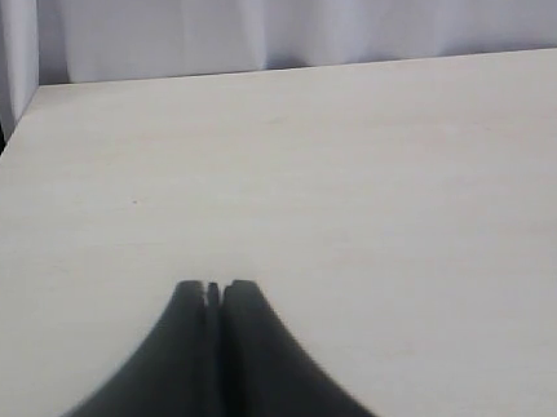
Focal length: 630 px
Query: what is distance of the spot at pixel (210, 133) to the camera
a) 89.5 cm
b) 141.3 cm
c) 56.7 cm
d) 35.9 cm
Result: c) 56.7 cm
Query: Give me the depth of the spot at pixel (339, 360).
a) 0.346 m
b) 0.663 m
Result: a) 0.346 m
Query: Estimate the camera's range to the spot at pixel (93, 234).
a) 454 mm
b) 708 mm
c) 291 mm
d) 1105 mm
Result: a) 454 mm
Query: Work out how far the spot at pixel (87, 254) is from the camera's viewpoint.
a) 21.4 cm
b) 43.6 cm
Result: b) 43.6 cm
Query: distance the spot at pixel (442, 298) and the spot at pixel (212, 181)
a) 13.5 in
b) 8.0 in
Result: b) 8.0 in
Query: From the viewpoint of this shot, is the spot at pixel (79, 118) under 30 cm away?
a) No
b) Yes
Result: a) No
